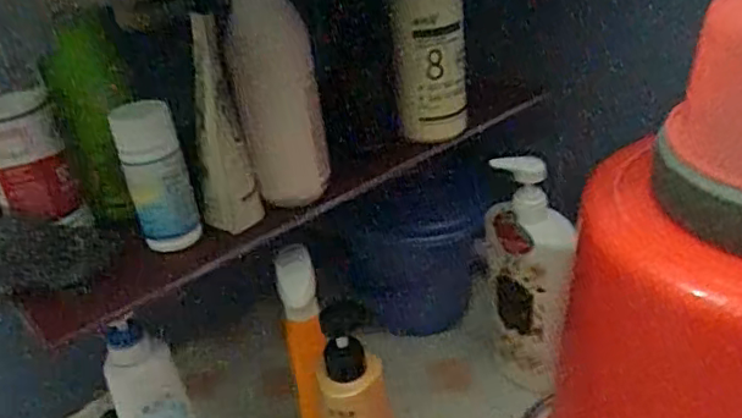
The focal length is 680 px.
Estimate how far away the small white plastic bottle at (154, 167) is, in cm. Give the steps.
Endpoints: (135, 101), (179, 251)
Physical size ≈ 12.5 cm
Apparent size = sqrt((179 - 135)^2 + (251 - 101)^2) = 156 px
Distance = focal length * physical size / apparent size = 680 * 12.5 / 156 = 54.5 cm
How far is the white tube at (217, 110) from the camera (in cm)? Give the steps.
Endpoints: (191, 12), (247, 229)
Physical size ≈ 18.0 cm
Apparent size = sqrt((247 - 191)^2 + (229 - 12)^2) = 224 px
Distance = focal length * physical size / apparent size = 680 * 18.0 / 224 = 54.6 cm
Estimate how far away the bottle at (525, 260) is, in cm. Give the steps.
Endpoints: (528, 154), (540, 393)
Physical size ≈ 26.4 cm
Apparent size = sqrt((540 - 528)^2 + (393 - 154)^2) = 239 px
Distance = focal length * physical size / apparent size = 680 * 26.4 / 239 = 75.1 cm
